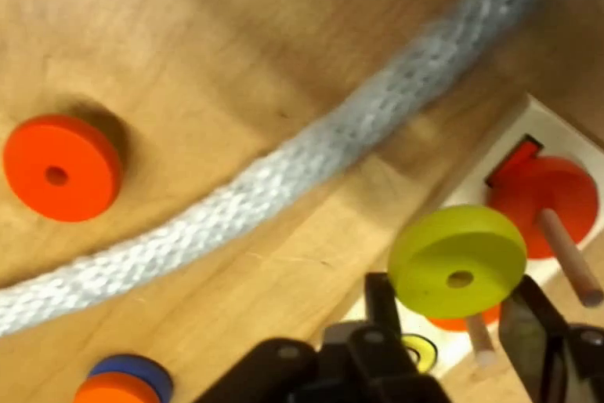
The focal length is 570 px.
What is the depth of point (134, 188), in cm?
21.2
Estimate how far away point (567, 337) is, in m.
0.129
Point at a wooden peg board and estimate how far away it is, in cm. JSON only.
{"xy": [540, 124], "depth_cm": 19.1}
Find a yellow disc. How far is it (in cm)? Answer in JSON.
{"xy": [457, 245], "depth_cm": 14.8}
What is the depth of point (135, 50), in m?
0.185
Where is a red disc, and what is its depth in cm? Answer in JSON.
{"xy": [572, 193], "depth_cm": 19.1}
